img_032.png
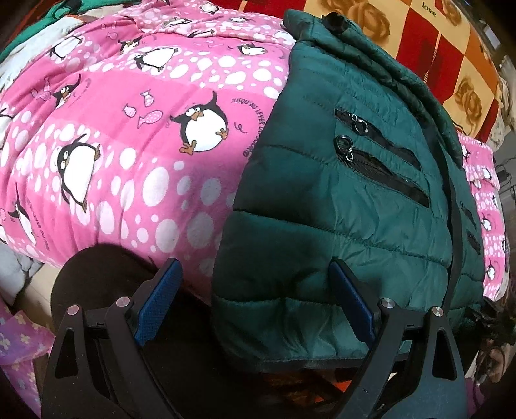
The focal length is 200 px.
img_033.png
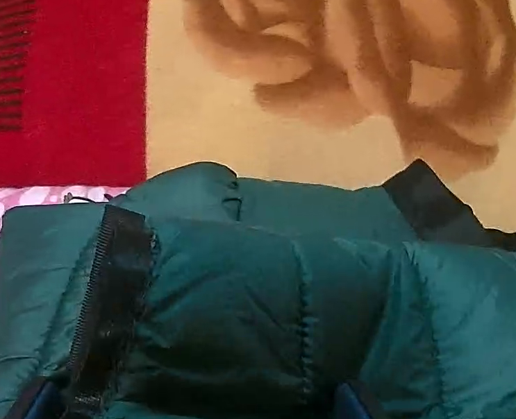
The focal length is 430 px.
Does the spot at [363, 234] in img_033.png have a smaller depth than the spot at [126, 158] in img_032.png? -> No.
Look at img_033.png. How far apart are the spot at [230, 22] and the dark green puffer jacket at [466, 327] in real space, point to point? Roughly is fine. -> About 19 centimetres.
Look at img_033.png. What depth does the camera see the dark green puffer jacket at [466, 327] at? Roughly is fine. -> About 11 centimetres.
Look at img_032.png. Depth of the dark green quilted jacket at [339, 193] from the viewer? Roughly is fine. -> About 11 centimetres.
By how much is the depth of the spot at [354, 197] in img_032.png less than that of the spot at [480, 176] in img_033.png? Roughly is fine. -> 12 centimetres.
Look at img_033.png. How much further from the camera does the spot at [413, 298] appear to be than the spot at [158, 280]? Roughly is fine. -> About 2 centimetres.
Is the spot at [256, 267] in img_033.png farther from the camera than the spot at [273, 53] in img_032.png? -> No.
